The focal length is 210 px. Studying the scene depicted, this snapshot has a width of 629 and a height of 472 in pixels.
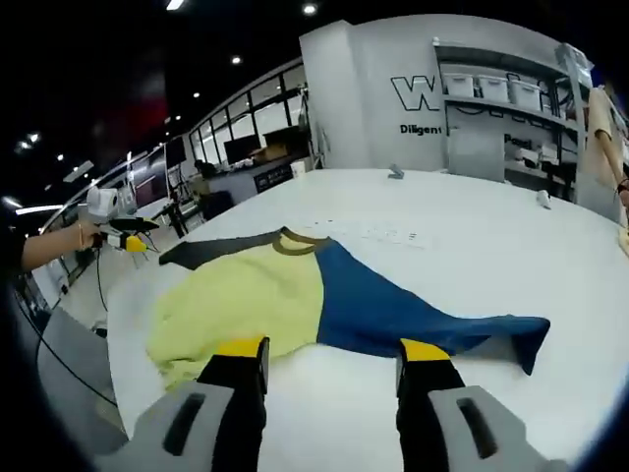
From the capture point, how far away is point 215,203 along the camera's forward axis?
7.939 ft

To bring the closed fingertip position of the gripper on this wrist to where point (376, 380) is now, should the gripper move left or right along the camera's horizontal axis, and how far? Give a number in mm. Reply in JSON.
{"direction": "right", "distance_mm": 40}

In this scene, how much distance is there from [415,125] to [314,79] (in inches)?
56.09

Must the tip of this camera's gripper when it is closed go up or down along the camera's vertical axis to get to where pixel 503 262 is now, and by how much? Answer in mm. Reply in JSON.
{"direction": "up", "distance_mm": 27}

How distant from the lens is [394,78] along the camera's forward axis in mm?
1789

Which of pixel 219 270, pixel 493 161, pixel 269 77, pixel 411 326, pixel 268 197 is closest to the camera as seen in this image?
pixel 411 326

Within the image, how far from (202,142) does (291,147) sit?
4272mm

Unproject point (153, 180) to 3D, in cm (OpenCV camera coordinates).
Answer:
(-73.4, -28.0, 62.5)

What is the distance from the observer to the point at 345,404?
0.158 meters

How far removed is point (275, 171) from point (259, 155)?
0.274 meters

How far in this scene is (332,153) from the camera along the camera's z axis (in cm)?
254.2

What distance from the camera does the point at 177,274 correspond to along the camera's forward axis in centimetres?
41.7

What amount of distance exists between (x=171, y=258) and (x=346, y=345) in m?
0.569

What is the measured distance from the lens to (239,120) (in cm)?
391.0

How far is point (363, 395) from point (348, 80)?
2.753m

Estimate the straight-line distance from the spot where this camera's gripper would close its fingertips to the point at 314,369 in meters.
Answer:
0.109

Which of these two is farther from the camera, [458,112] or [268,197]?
[458,112]

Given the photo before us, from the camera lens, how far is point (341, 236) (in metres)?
0.438

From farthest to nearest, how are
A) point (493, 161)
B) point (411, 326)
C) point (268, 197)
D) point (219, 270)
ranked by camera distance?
point (493, 161), point (268, 197), point (219, 270), point (411, 326)

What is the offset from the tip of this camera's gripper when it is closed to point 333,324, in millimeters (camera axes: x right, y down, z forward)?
(-2, 40, 112)

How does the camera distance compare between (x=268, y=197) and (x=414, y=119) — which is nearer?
(x=268, y=197)

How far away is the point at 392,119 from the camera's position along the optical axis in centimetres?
211.5

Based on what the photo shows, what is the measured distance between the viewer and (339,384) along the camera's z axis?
7.02 inches

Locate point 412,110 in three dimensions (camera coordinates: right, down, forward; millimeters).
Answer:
(1020, -1607, 1929)

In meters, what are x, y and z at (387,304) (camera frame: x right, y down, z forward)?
(0.080, 0.075, 0.254)

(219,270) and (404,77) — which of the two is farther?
(404,77)

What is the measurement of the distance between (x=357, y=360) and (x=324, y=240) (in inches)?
9.98
